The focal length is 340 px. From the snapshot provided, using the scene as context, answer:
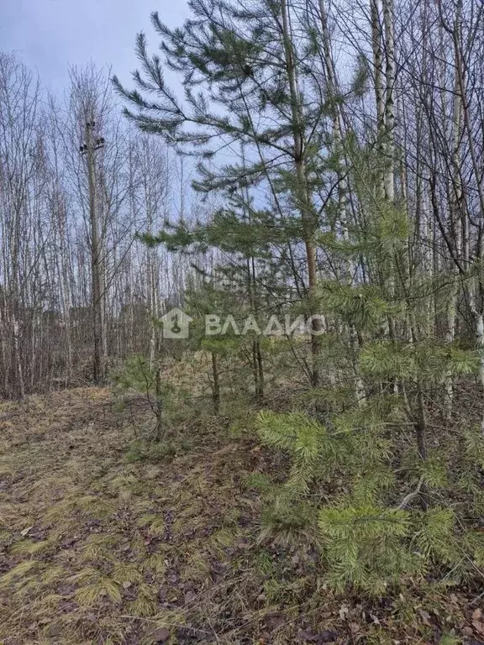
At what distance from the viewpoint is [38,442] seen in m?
5.19

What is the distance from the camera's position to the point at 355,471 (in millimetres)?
1737

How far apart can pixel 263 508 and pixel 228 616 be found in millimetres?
902

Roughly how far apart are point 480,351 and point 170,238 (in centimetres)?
290

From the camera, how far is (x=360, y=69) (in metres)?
3.56

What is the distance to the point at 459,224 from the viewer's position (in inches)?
197

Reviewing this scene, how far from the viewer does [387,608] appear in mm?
1889

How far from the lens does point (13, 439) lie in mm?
5352

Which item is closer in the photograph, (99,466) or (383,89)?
(383,89)

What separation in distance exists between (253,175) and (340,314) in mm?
2752

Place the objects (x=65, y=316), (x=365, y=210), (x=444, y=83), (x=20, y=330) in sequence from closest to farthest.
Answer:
(x=365, y=210), (x=444, y=83), (x=20, y=330), (x=65, y=316)

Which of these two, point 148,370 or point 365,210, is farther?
point 148,370

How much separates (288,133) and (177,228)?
1.59m

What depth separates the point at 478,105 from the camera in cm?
273

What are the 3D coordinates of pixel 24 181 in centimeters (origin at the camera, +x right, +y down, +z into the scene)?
(-525, -340, 812)

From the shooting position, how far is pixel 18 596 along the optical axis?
2.27 m

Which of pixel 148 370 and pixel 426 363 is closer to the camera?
pixel 426 363

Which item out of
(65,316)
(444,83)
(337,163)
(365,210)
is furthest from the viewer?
(65,316)

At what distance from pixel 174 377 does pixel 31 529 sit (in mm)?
4274

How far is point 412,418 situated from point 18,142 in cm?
1022

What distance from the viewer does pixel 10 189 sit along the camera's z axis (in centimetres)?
822

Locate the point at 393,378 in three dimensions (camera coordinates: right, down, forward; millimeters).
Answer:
(932, 343, 2064)

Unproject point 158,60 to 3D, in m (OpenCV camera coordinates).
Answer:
(-0.85, -2.68, 3.43)
